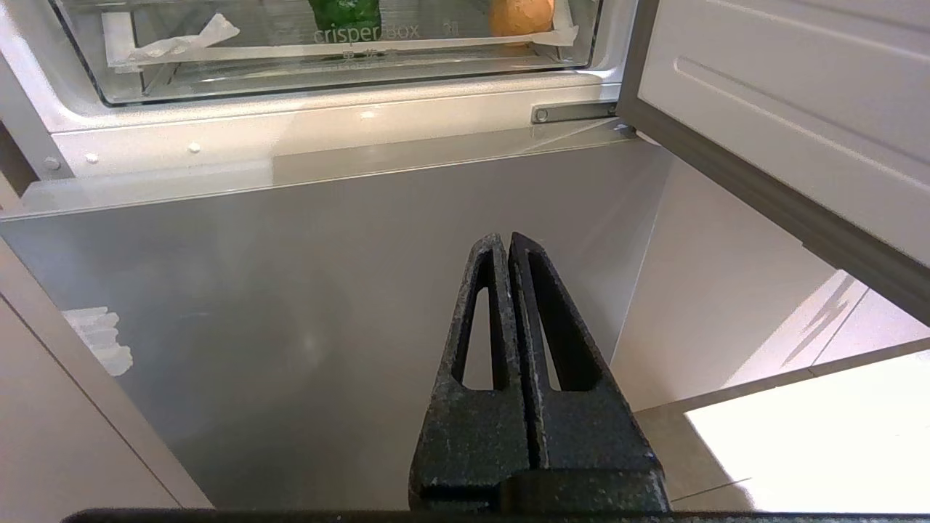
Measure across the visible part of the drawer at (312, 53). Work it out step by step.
True size ≈ 44.8 cm
Edge pixels: (78, 53), (593, 53)
Size in the image = 593 - 78 = 515 px
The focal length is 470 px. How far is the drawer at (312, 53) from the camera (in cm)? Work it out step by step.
Distance = focal length · true size / size in the image = 470 · 44.8 / 515 = 40.9 cm
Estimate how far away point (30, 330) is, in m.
0.499
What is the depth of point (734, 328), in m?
0.892
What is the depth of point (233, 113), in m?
0.409
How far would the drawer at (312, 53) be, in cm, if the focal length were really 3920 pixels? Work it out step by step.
Distance = focal length · true size / size in the image = 3920 · 44.8 / 515 = 341.0 cm
